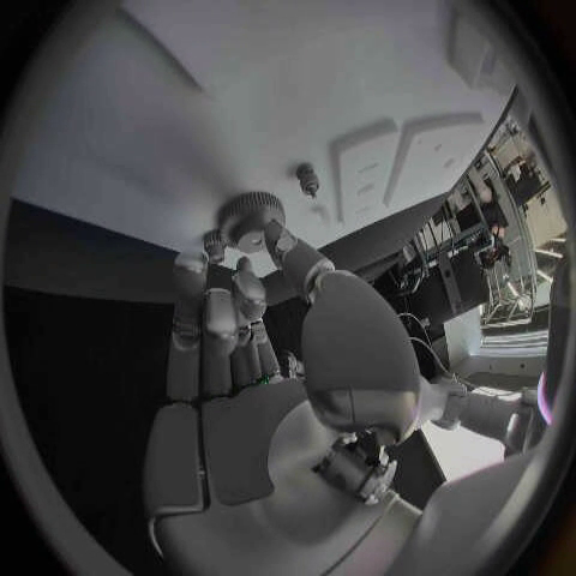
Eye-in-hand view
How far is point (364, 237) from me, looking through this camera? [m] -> It's about 0.286 m away.
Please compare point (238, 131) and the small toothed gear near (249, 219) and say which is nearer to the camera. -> Pretty sure it's point (238, 131).
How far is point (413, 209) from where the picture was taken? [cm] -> Around 22.2 cm.
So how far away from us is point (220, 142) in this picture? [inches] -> Its depth is about 2.8 in.
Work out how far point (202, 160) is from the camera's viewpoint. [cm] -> Somewhere near 7.6 cm.
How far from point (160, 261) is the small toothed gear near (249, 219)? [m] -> It's about 0.113 m.
